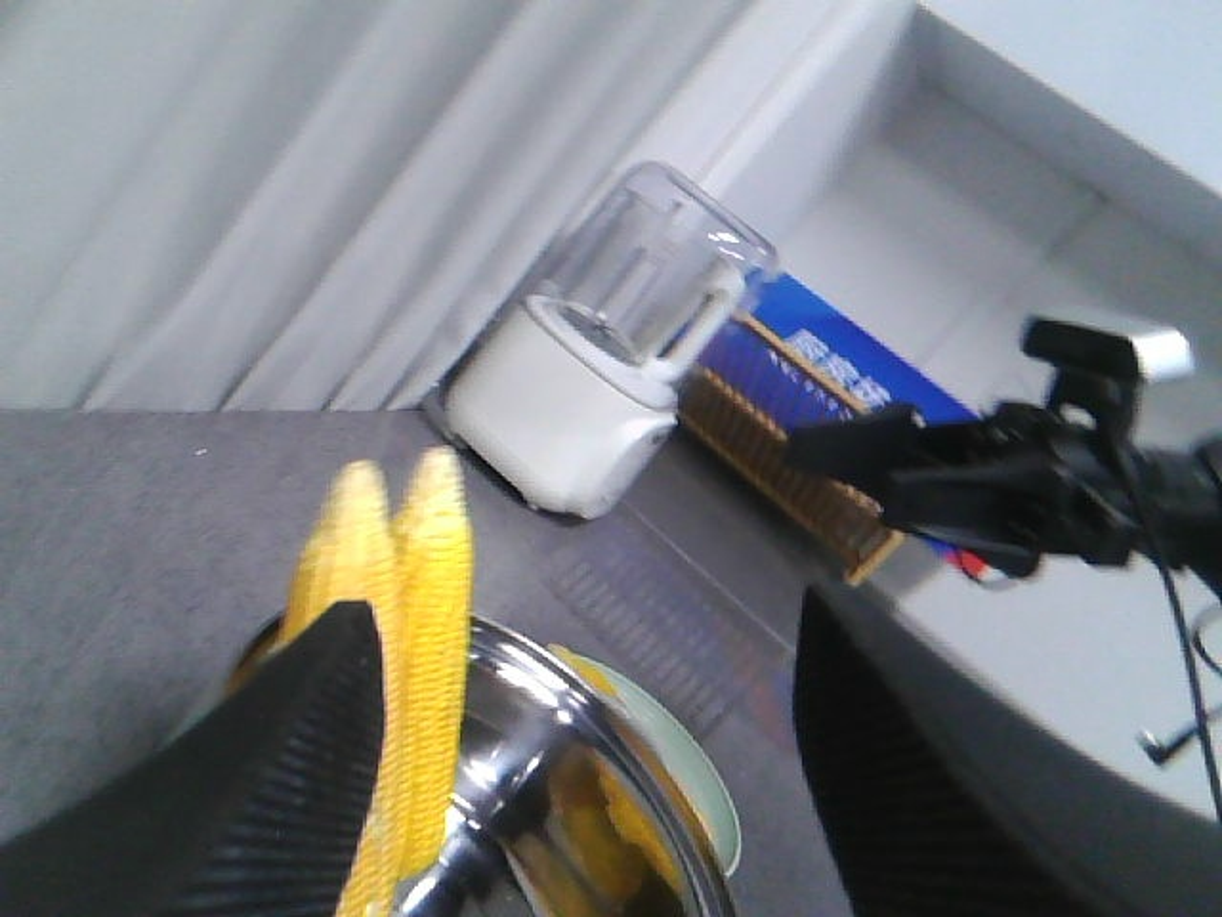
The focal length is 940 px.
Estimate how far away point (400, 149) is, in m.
0.703
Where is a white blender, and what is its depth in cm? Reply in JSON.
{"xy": [566, 400], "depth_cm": 93.8}
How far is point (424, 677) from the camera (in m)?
0.386
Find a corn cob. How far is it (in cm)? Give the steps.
Pixel: (430, 526)
Edge pixels: (429, 450), (440, 847)
Size in the image = √((440 - 429)² + (847 - 450)²) = 397 px
Physical size ≈ 16.8 cm
Depth = focal length × physical size / size in the image = 940 × 16.8 / 397 = 39.8 cm
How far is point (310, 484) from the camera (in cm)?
75.7
